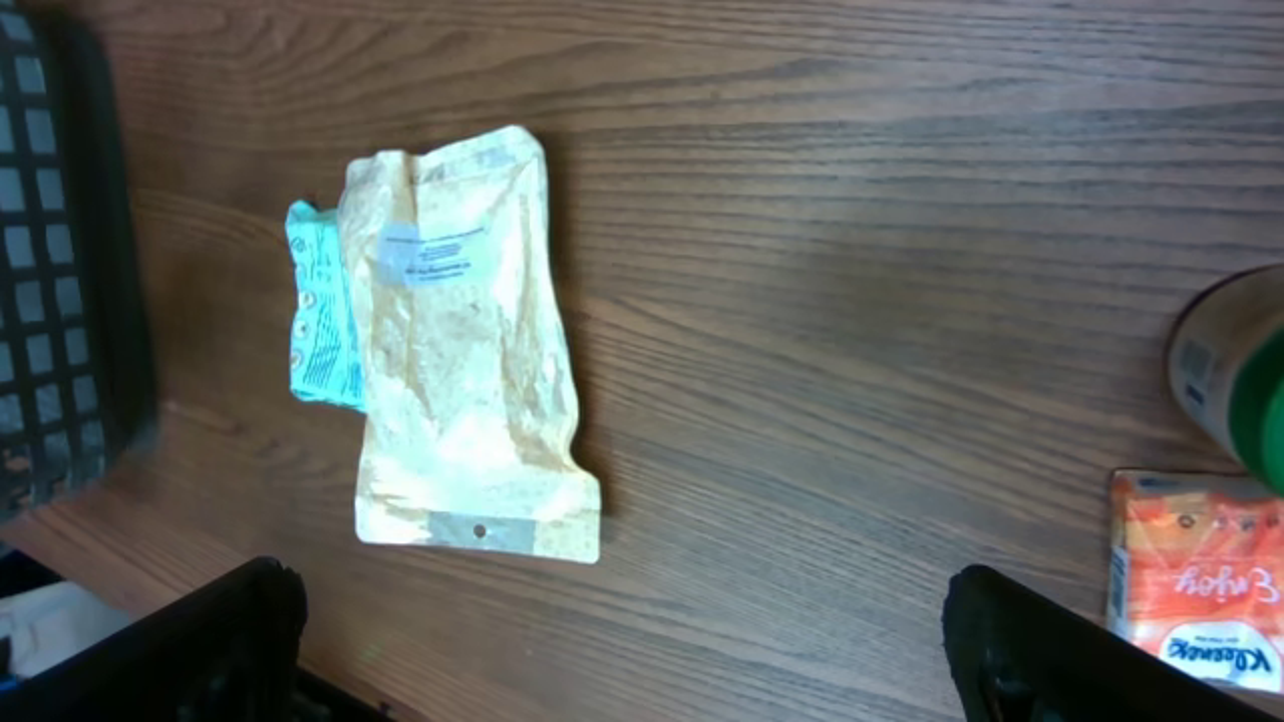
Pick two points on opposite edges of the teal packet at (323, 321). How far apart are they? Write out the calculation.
True span: about 11.5 cm
Edges: (321, 210), (326, 401)
Span in the image = sqrt((326 - 321)^2 + (401 - 210)^2) = 191 px
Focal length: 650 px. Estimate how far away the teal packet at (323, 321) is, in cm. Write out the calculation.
Distance from the camera = focal length * true span / span in the image = 650 * 11.5 / 191 = 39.1 cm
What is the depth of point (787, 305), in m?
0.300
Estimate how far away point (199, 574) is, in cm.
56.4
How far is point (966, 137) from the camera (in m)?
0.255
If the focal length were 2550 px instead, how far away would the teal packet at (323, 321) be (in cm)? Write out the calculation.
Distance from the camera = focal length * true span / span in the image = 2550 * 11.5 / 191 = 153.5 cm
